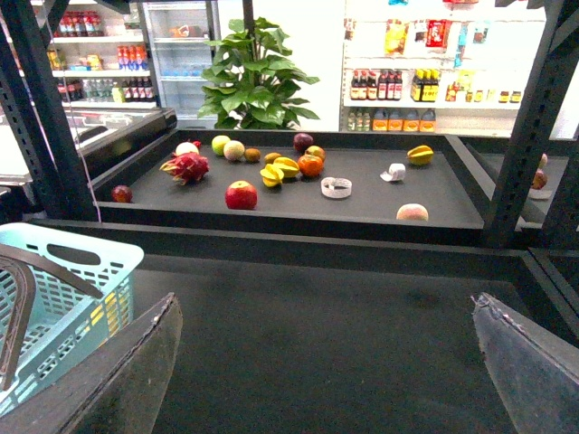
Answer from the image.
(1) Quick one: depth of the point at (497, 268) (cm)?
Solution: 75.6 cm
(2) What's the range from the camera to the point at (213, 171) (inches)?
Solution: 51.6 in
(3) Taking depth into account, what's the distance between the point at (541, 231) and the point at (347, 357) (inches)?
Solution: 21.5 in
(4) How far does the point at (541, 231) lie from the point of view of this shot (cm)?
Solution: 80.3 cm
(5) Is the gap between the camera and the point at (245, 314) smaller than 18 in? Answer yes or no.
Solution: no
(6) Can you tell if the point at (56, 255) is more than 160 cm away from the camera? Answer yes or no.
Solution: no
